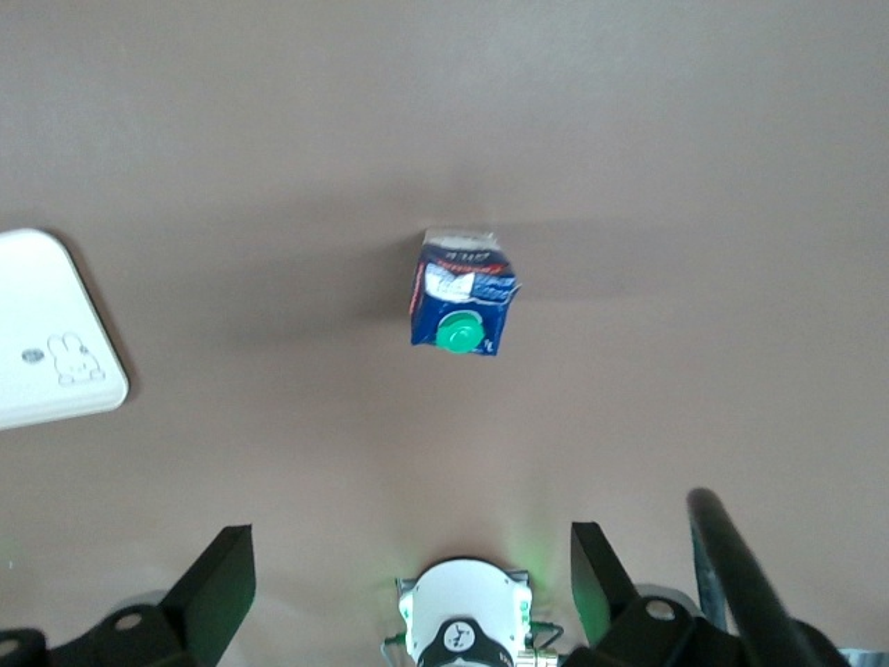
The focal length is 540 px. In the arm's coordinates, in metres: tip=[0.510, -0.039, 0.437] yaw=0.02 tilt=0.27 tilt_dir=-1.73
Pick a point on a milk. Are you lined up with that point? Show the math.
Milk: pixel (464, 299)
Spot straight below the gripper: (444, 300)
Offset right in the picture ≈ 0.014 m
Offset up in the picture ≈ 0.001 m
Picture right, in the arm's axes = (cos(yaw), sin(yaw)) = (cos(0.02), sin(0.02)) = (1.000, 0.020)
Picture up, in the arm's axes = (-sin(yaw), cos(yaw)) = (-0.020, 1.000)
Move = offset right × picture right + offset up × picture up = 0.014 × (1.000, 0.020) + 0.001 × (-0.020, 1.000) = (0.014, 0.001) m
Goal = tip + move = (0.510, -0.039) + (0.014, 0.001) = (0.524, -0.038) m
Length of the move = √(0.014² + 0.001²) = 0.014 m
Lined up (within 0.02 m)? 0.014 < 0.02, so yes
